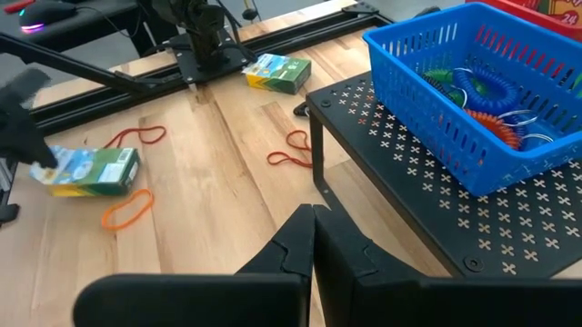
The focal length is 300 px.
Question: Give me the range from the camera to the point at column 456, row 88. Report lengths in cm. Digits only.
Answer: 23.5

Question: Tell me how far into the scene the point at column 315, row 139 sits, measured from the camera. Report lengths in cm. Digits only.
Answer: 32.6

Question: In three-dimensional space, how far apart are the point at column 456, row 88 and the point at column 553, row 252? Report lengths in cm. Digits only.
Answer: 13.3

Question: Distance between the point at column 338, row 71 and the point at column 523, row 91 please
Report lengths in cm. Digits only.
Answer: 35.2

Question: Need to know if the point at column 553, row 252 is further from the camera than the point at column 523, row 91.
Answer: No.

